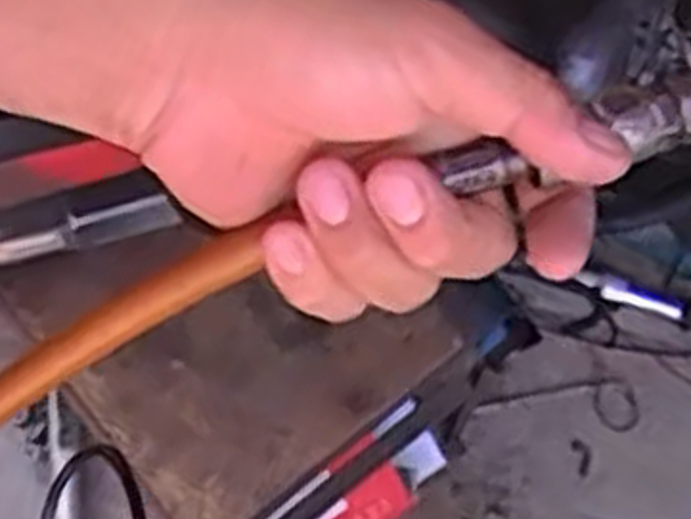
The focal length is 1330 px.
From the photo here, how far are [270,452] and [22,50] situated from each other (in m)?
0.713

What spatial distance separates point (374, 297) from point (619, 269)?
47.75 inches

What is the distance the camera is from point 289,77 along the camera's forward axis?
36.1 centimetres

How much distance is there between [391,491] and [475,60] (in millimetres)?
1052

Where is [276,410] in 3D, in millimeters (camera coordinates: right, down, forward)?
(-56, 121, 1079)

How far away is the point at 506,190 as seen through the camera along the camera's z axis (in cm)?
40.9

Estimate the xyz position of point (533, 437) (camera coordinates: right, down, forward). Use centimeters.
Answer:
(20.7, 19.6, 149.6)

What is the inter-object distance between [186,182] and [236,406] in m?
0.701

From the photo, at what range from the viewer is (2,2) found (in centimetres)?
38.0

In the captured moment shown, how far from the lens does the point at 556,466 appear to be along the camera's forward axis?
4.853 feet

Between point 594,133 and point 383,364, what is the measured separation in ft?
2.485

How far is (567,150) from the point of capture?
1.199 feet

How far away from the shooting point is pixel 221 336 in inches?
42.81

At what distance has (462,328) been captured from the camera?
1.107 metres

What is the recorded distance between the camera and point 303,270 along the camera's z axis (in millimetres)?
395

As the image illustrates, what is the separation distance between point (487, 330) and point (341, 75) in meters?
0.762

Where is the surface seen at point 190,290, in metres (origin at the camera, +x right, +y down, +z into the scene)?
(-0.048, 0.009, 0.410)

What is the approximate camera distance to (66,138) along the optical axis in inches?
40.37
